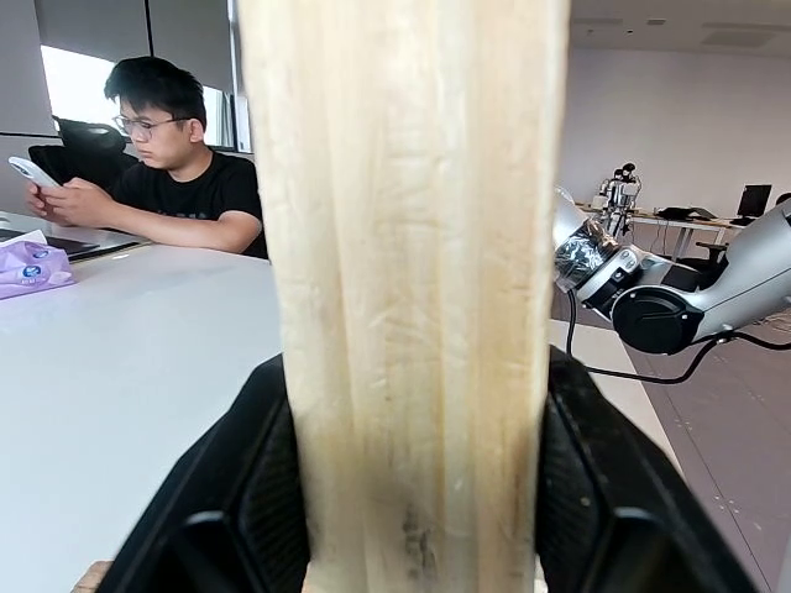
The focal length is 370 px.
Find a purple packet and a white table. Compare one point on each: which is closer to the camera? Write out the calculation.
Purple packet: pixel (27, 267), depth ≈ 58.7 cm
White table: pixel (113, 372), depth ≈ 41.1 cm
Compare the depths: 41.1 < 58.7
Closer: white table
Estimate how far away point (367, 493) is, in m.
0.07
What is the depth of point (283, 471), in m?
0.06
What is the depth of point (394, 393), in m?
0.06
